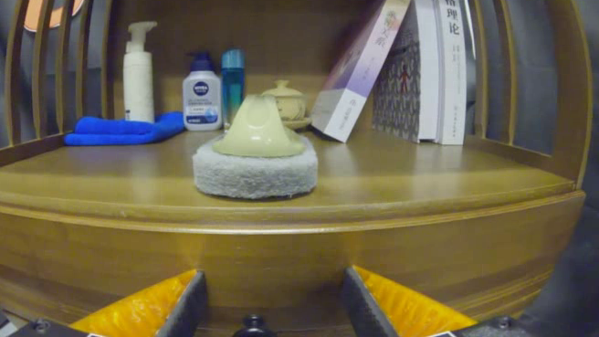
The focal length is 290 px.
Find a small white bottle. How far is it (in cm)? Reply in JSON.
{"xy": [204, 84], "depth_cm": 42.0}
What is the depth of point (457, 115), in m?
0.31
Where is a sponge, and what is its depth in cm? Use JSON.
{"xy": [252, 178], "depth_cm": 15.3}
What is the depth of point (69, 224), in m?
0.13
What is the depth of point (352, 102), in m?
0.33
